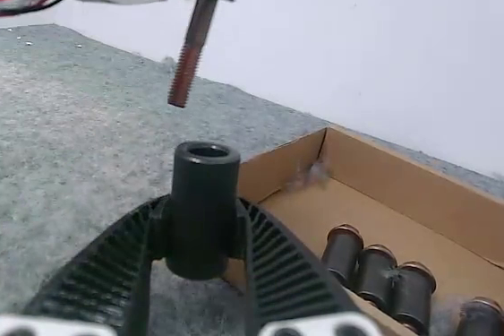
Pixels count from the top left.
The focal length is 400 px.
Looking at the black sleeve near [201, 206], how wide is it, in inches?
0.8 inches.
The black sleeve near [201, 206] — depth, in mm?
109 millimeters.
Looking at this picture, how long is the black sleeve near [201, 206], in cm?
3.9 centimeters.
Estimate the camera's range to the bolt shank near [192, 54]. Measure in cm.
16.4 centimeters.
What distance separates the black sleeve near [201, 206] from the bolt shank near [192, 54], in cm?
7.5 centimeters.
